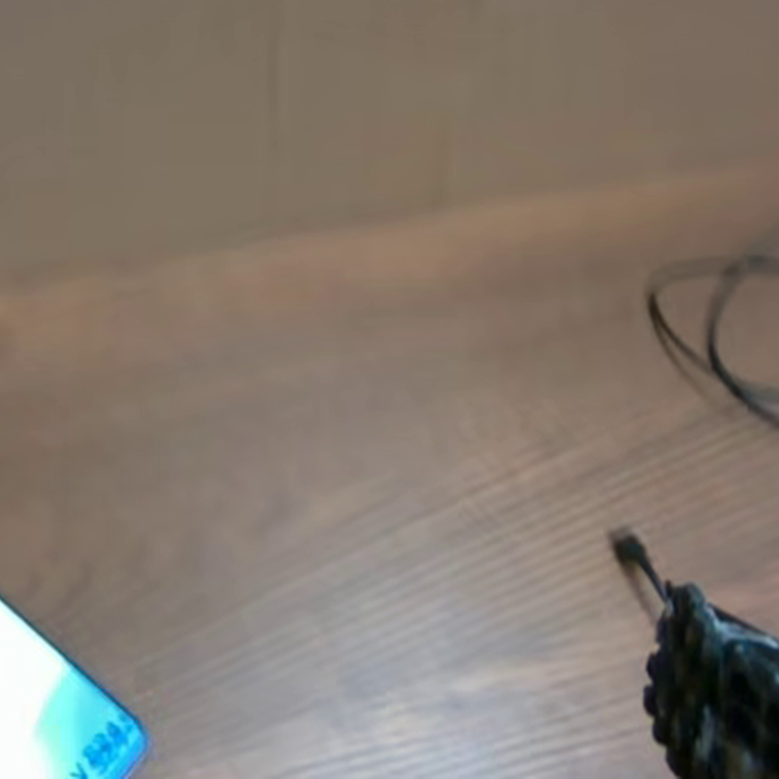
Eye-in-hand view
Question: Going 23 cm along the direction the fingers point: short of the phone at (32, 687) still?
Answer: no

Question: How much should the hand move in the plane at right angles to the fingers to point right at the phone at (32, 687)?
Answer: 13.8 cm left, 22.3 cm down

